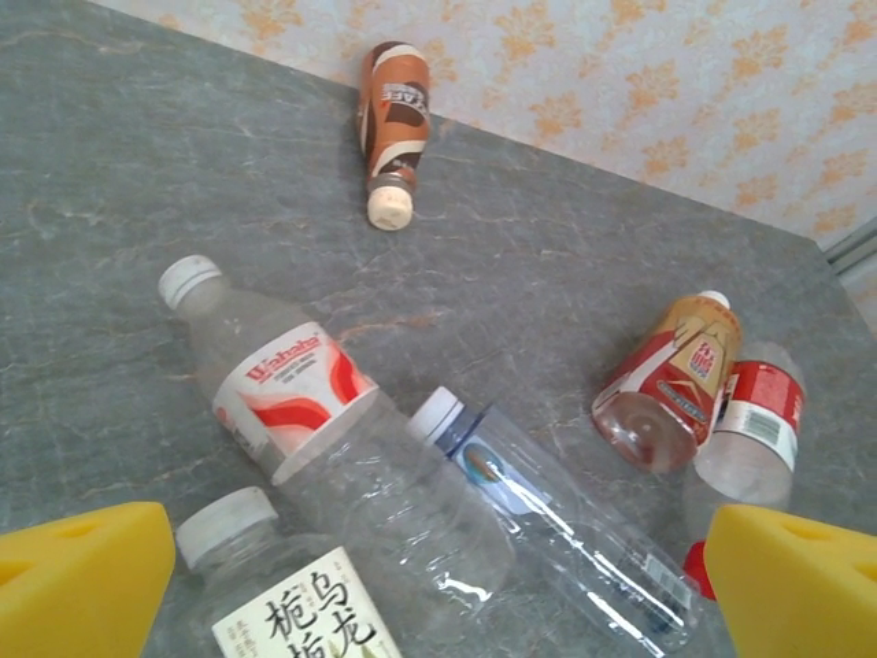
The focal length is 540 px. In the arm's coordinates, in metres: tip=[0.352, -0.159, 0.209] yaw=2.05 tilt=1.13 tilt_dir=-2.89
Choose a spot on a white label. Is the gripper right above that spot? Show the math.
White label: at (318, 613)
Spot straight below the gripper: (276, 630)
Offset right in the picture ≈ 0.015 m
Offset up in the picture ≈ 0.008 m
Picture right, in the arm's axes = (cos(yaw), sin(yaw)) = (cos(2.05), sin(2.05)) = (-0.461, 0.887)
Picture up, in the arm's axes = (-sin(yaw), cos(yaw)) = (-0.887, -0.461)
Move = offset right · picture right + offset up · picture up = 0.015 · (-0.461, 0.887) + 0.008 · (-0.887, -0.461) = (-0.014, 0.010) m
New position = tip + move = (0.352, -0.159) + (-0.014, 0.010) = (0.338, -0.149) m
Distance to move = √((-0.014)² + 0.010²) = 0.017 m
Lined up (within 0.02 m)? 0.017 < 0.02, so yes
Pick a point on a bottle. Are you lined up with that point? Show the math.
Bottle: at (655, 410)
Spot straight below the gripper: (276, 630)
Offset right in the picture ≈ 0.216 m
Offset up in the picture ≈ 0.134 m
Picture right, in the arm's axes = (cos(yaw), sin(yaw)) = (cos(2.05), sin(2.05)) = (-0.461, 0.887)
Picture up, in the arm's axes = (-sin(yaw), cos(yaw)) = (-0.887, -0.461)
Move = offset right · picture right + offset up · picture up = 0.216 · (-0.461, 0.887) + 0.134 · (-0.887, -0.461) = (-0.218, 0.130) m
New position = tip + move = (0.352, -0.159) + (-0.218, 0.130) = (0.134, -0.029) m
Distance to move = √((-0.218)² + 0.130²) = 0.254 m
Lined up (within 0.02 m)? 0.254 ≥ 0.02, so no
